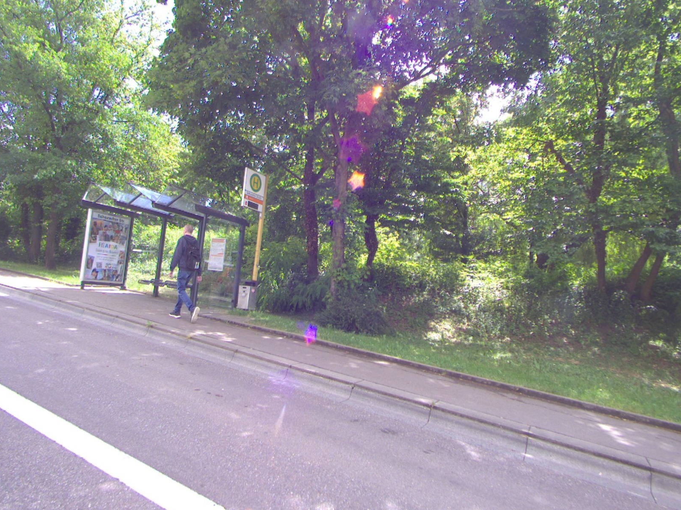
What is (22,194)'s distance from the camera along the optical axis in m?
18.6

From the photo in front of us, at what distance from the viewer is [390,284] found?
1471 centimetres

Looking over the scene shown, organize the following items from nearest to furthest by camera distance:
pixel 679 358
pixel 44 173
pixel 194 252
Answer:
pixel 194 252
pixel 679 358
pixel 44 173

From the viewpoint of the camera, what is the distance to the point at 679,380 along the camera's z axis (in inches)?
334

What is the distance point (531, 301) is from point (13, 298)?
1330 centimetres

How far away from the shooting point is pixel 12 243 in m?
19.9

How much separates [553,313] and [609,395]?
5710mm

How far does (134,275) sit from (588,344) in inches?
650

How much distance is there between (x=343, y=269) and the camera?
10492 mm

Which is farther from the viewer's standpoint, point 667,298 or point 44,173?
point 44,173

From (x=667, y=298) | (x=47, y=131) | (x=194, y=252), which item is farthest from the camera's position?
(x=47, y=131)

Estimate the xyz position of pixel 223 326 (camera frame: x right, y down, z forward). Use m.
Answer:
(-2.35, 1.39, 8.29)

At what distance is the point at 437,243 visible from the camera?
21.3 metres

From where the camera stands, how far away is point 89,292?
10.8 m

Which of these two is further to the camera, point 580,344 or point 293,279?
point 293,279

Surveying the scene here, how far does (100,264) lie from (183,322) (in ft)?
18.2

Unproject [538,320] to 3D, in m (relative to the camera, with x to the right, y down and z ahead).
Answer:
(5.34, 1.71, 11.62)

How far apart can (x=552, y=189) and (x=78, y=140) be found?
54.4ft

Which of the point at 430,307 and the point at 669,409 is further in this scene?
the point at 430,307

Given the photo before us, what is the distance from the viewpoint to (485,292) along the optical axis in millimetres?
13355

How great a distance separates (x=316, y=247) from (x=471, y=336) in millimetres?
5899

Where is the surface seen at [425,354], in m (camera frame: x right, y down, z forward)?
(1.56, 1.77, 7.76)

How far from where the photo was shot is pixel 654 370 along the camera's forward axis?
9.01 m
